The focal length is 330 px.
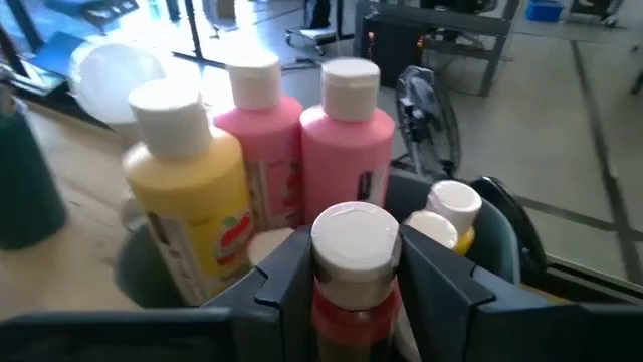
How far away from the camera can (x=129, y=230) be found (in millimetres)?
281

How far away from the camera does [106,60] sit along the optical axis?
206 mm

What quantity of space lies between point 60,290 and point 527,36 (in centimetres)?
527.5

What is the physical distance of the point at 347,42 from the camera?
333.1 cm

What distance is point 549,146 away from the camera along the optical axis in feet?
6.95

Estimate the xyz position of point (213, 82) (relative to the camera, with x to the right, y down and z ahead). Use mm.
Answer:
(-933, -795, 2632)

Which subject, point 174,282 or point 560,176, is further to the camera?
point 560,176

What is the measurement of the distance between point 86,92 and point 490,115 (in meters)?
2.67

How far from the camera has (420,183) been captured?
0.22 metres

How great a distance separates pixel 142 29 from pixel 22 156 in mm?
3917

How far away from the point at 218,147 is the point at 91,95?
0.13 meters

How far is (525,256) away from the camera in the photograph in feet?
0.81

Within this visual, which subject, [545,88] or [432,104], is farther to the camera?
[545,88]

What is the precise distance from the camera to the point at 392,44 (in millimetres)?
2533

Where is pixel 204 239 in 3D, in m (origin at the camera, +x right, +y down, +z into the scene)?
(-0.055, 0.026, 0.145)

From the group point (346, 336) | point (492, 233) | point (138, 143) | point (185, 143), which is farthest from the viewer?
point (138, 143)

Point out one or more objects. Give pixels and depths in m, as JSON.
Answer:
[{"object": "small red-labelled white-capped bottle", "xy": [351, 262], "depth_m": 0.087}, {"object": "glossy yellow bottle", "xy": [191, 201], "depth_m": 0.131}]

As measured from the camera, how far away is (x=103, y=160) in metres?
0.37
